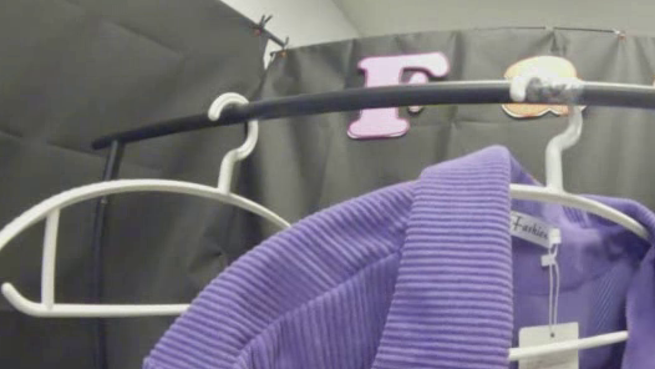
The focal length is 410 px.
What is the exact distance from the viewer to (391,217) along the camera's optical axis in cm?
16.3

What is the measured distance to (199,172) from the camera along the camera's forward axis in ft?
3.791

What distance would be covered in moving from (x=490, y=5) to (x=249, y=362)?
285.6 cm

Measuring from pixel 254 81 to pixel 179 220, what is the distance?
0.623 metres

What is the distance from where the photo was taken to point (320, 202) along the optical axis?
1086 mm

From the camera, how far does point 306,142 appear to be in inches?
46.86

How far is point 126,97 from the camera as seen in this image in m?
0.970

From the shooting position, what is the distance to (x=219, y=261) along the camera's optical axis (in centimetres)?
111.5

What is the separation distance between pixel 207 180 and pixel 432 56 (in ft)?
2.620

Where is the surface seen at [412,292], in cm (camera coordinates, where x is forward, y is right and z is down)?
(13.6, 3.0, 4.4)

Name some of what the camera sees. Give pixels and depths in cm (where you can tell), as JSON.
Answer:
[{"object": "empty white hanger", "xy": [110, 187]}, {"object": "purple jacket", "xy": [369, 327], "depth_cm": 15.0}]

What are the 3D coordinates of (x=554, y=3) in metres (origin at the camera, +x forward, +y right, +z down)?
(2.047, 1.367, -1.414)

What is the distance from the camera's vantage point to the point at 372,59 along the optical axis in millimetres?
1237

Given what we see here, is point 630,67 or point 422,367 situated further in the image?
point 630,67

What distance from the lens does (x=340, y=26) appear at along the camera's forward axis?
103.60 inches

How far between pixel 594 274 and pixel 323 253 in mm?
180

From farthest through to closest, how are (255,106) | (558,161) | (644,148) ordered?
(644,148) > (255,106) > (558,161)

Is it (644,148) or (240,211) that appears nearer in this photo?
(644,148)
